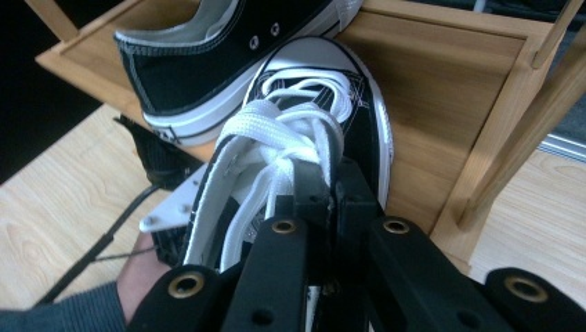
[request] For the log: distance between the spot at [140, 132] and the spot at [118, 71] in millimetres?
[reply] 78
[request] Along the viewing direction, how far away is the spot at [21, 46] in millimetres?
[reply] 530
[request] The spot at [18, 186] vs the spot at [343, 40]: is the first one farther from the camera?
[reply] yes
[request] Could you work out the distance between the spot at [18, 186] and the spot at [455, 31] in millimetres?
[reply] 671
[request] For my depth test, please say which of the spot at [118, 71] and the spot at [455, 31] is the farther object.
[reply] spot at [118, 71]
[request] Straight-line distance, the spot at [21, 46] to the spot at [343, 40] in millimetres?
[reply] 598
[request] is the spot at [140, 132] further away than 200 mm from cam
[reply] yes
